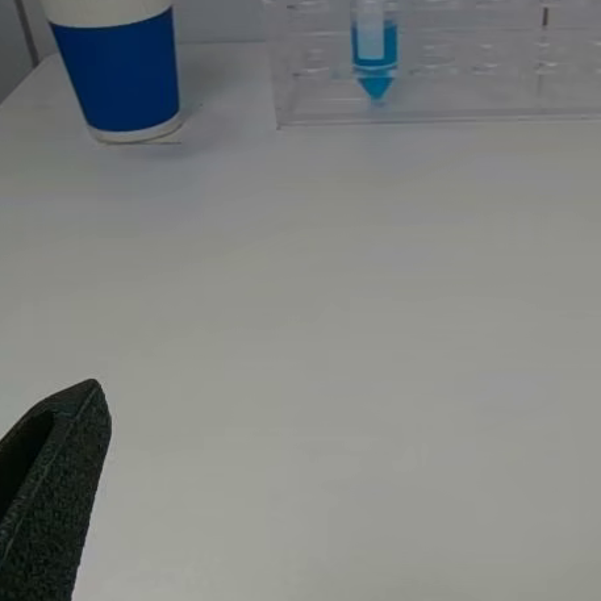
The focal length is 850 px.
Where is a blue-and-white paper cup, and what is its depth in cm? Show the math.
Position in the image: (113, 48)
Edge pixels: (60, 53), (175, 47)
Size in pixels = √((175 - 60)² + (53 - 47)²) = 115 px
Real size ≈ 6.8 cm
Depth = focal length × real size / size in pixels = 850 × 6.8 / 115 = 50.3 cm
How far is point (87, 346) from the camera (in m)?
0.372
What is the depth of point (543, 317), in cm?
37.3
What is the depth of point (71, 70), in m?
0.514
